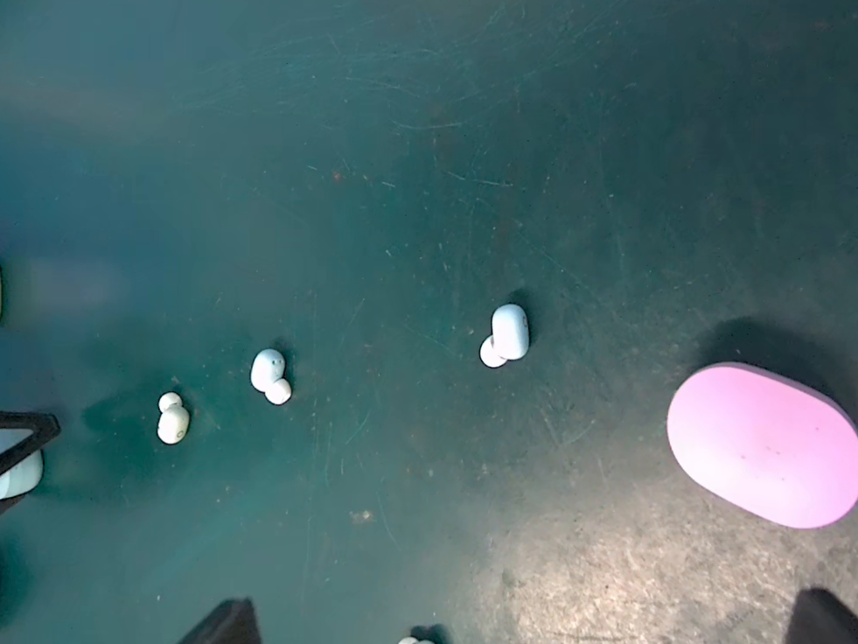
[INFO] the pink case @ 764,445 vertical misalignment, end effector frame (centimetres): down 3.1
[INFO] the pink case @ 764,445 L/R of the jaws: right
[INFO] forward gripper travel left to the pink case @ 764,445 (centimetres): 8.3
